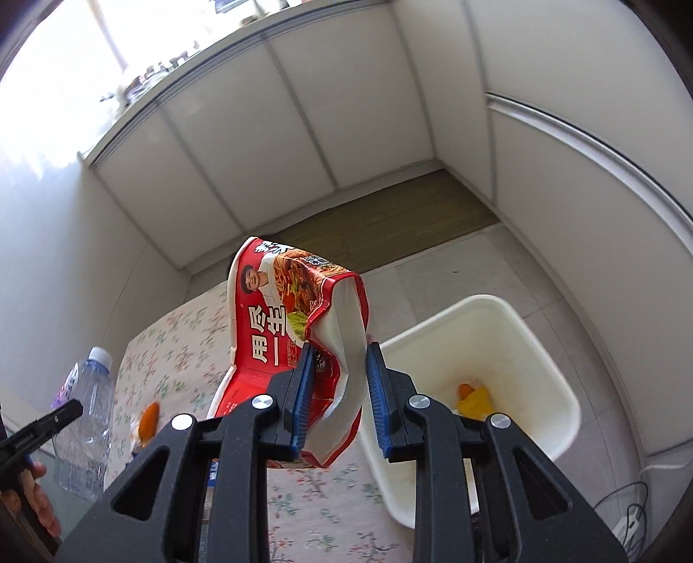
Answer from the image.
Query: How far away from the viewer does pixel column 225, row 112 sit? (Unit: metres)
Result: roughly 0.660 m
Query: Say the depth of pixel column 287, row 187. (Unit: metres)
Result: roughly 0.910 m
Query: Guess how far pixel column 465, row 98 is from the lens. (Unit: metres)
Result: roughly 0.485 m
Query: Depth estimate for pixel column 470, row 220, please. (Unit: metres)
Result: roughly 0.746 m
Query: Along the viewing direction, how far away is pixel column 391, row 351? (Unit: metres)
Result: roughly 0.317 m
